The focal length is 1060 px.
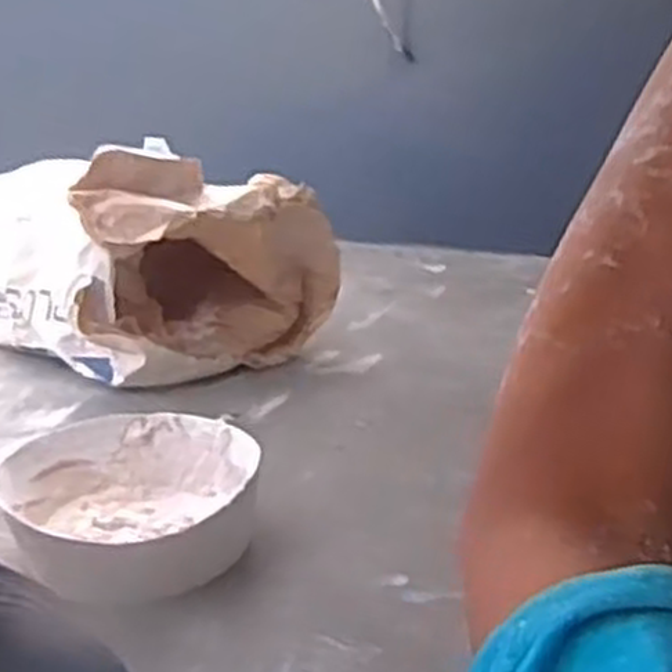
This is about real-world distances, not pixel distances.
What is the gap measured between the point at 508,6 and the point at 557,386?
108.9cm

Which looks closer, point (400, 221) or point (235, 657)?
point (235, 657)

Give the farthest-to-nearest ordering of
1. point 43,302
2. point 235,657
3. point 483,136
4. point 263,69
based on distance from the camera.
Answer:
1. point 263,69
2. point 483,136
3. point 43,302
4. point 235,657

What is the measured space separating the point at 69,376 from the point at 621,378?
814 mm

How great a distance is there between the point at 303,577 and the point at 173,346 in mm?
372

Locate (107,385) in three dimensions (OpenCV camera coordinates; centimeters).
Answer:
(-22.8, 4.9, 106.2)

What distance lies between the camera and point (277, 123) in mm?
1599

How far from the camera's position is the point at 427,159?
1.497 m

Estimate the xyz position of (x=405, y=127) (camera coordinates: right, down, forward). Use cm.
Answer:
(9.7, -28.9, 148.3)

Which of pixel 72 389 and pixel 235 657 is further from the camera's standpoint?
pixel 72 389

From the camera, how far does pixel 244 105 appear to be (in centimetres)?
165.2

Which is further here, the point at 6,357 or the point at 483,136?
the point at 483,136

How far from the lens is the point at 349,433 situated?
983mm

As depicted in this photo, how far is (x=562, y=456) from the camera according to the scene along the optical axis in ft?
1.284

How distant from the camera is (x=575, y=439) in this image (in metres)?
0.391

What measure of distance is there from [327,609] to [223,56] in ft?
3.929

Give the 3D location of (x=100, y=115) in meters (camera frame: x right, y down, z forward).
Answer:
(-0.451, -0.422, 2.048)

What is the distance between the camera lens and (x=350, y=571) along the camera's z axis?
753 millimetres

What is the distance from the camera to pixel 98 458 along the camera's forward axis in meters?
0.846

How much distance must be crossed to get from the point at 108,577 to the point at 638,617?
449mm

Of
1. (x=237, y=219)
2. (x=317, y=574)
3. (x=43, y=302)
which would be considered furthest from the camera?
(x=43, y=302)

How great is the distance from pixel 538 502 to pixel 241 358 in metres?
0.716

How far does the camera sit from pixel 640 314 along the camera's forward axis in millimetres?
390
